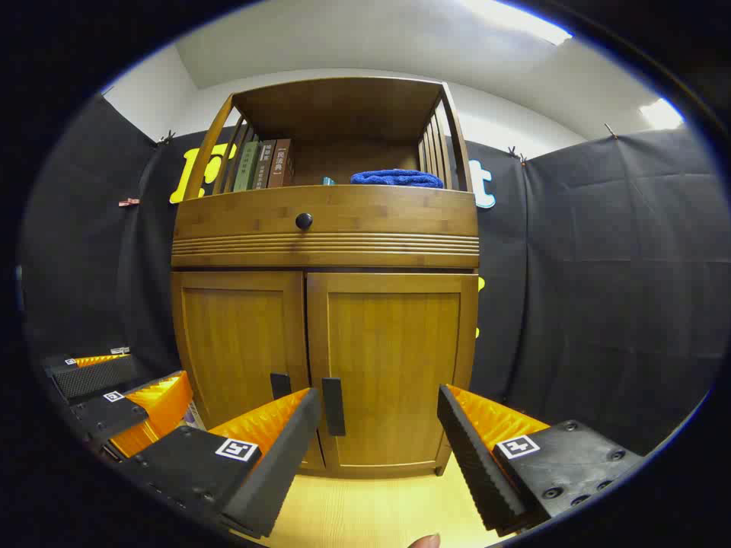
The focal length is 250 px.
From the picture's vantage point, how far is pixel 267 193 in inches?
13.42

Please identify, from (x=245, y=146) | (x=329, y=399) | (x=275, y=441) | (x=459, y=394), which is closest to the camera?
(x=275, y=441)

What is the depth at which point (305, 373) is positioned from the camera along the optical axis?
34.0 cm

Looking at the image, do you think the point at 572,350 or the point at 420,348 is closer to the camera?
the point at 420,348

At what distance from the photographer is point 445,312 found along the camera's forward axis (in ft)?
1.132

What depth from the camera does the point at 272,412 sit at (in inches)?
4.08

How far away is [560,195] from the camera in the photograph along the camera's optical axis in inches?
29.70

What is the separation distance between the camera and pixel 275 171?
65.9 cm

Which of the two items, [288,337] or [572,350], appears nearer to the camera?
[288,337]

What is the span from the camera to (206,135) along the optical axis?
1.265ft

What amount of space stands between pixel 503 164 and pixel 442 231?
3.732 feet

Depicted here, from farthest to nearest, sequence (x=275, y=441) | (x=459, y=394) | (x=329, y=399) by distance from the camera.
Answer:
1. (x=329, y=399)
2. (x=459, y=394)
3. (x=275, y=441)

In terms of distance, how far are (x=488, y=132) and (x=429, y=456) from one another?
1.643 meters

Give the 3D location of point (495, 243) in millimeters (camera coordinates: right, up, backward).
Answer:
(674, 182, -1138)

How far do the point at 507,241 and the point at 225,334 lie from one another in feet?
4.024

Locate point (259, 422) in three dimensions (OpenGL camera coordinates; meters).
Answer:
(-0.053, -0.081, -0.090)

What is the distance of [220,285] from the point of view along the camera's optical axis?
1.119ft

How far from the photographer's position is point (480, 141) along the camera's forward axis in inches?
41.69

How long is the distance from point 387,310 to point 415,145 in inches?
32.05

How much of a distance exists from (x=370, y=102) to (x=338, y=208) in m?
0.538

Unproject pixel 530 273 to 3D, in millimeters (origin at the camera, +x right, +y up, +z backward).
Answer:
(736, 7, -917)

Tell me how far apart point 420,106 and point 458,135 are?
1.022ft

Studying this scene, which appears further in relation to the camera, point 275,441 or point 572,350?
point 572,350
